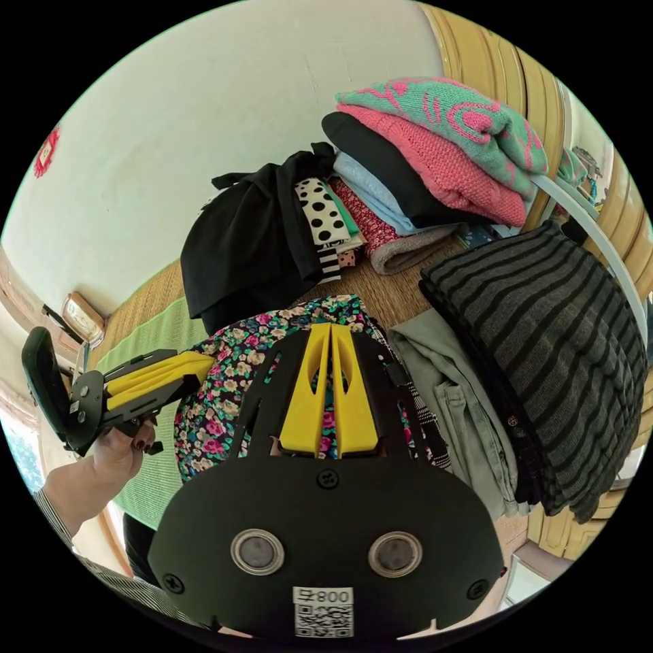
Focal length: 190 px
Query: Camera-to-pixel (430, 420) range?
Result: Around 14.4 cm.
Query: At what distance from the camera does pixel (468, 441) appear?
Result: Around 14.3 cm.
Query: How far from the camera would you say pixel (411, 177) is?
Result: Around 18.9 cm.
Query: Tell me the distance between the camera and pixel (260, 218).
Result: Around 23.0 cm.
Query: Pixel (237, 222) vs pixel (460, 400): is the first one farther from the camera? (yes/no)
Result: Yes.
Query: Please report the distance between the lens and pixel (209, 247).
Result: Around 20.9 cm.
Query: Find the distance between pixel (237, 222) and pixel (468, 441).
Result: Around 37.4 cm.
Query: Please estimate how far pixel (411, 177) lies from pixel (209, 247).
Result: Around 28.4 cm.
